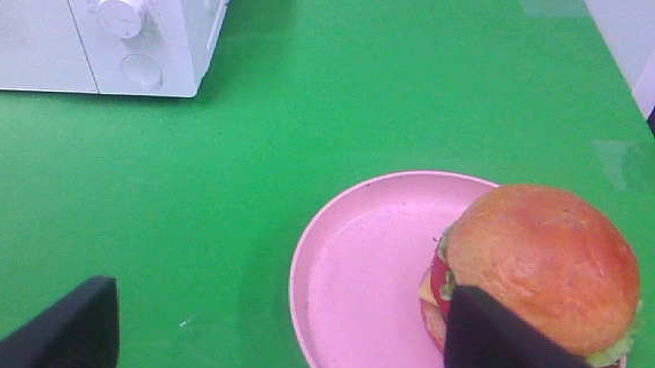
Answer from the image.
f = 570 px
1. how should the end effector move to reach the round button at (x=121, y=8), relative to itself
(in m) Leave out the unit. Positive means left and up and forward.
(0.121, 0.031, 0.361)
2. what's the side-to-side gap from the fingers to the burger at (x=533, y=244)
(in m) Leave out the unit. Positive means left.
-0.136
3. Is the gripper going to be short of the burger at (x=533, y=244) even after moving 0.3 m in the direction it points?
no
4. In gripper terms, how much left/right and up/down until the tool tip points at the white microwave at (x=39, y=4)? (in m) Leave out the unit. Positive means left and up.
(0.192, 0.032)
